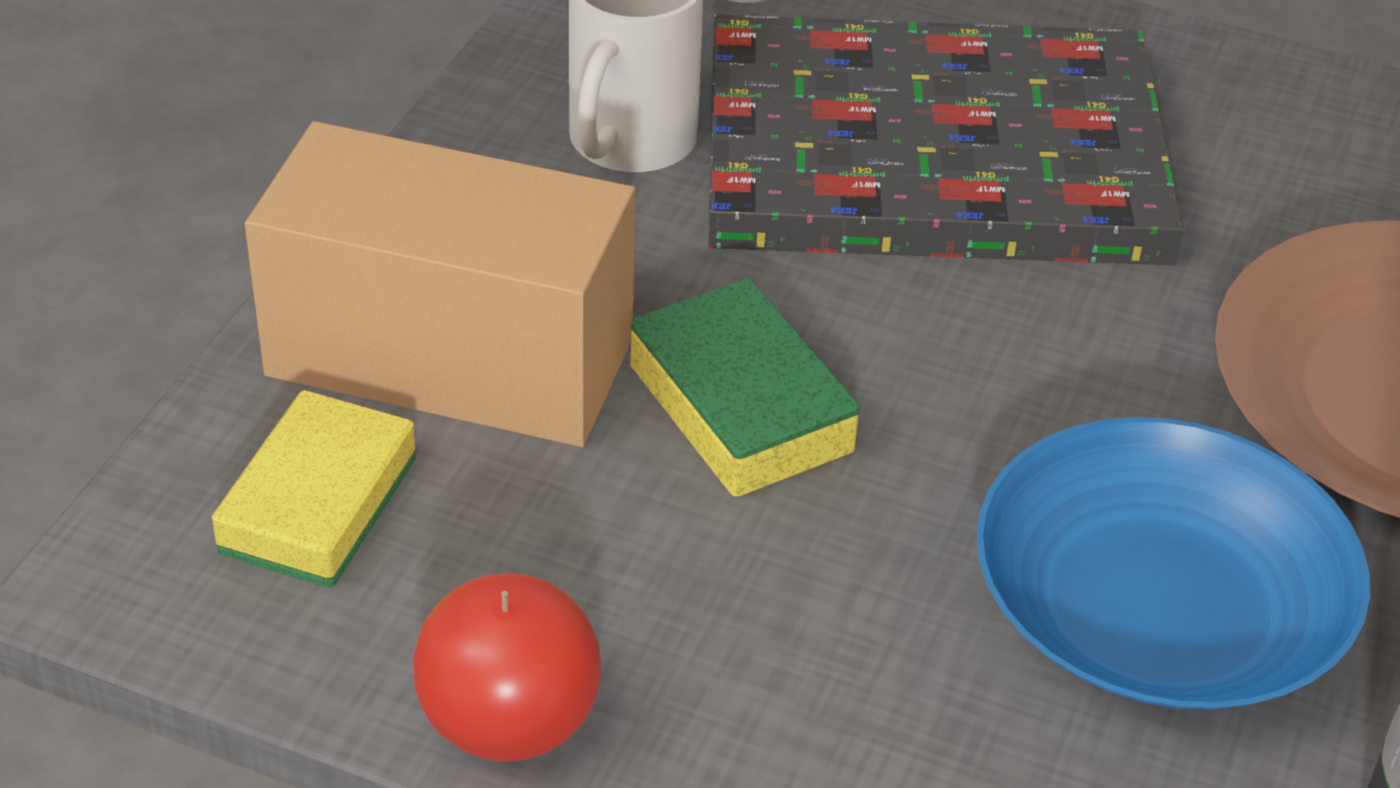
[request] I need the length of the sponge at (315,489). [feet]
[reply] 0.3
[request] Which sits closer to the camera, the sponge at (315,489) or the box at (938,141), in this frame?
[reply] sponge
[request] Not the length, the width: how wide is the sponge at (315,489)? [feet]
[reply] 0.2
